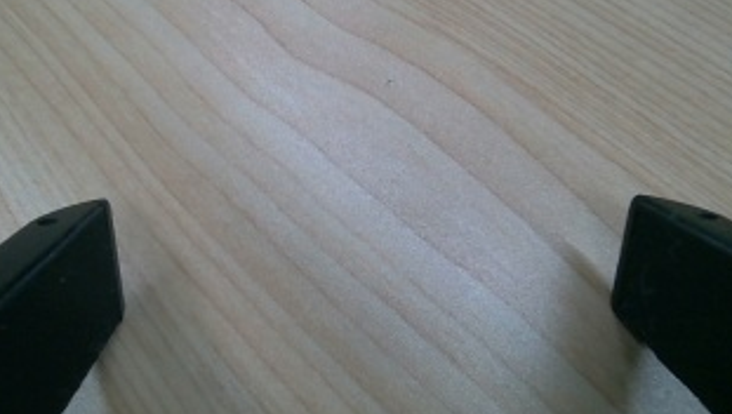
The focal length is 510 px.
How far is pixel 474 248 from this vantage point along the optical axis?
0.343ft

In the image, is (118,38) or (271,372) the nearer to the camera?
(271,372)

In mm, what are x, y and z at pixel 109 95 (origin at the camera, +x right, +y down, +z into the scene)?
(-59, -26, 111)

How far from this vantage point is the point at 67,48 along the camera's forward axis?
4.55 inches

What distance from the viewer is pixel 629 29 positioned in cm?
13.2

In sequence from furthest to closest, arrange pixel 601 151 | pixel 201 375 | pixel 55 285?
1. pixel 601 151
2. pixel 201 375
3. pixel 55 285

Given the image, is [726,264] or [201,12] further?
[201,12]

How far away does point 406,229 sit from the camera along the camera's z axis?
0.10 m

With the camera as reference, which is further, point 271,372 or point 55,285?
point 271,372

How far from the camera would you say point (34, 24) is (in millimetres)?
117

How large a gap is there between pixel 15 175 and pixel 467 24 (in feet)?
0.36

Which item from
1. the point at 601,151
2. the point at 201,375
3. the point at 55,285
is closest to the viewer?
the point at 55,285

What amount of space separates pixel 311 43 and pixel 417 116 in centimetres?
3.2

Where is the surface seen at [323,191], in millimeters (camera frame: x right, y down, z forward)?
(-9, -3, 106)

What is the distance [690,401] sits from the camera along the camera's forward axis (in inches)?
3.80

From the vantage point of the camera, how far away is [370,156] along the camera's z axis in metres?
0.11

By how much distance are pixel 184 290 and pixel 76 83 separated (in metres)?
0.06

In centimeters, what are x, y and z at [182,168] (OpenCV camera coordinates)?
(-3.9, -0.8, 10.6)

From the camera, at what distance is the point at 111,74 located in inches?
4.47

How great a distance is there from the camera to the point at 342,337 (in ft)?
0.31

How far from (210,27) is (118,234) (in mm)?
56

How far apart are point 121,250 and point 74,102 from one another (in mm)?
39
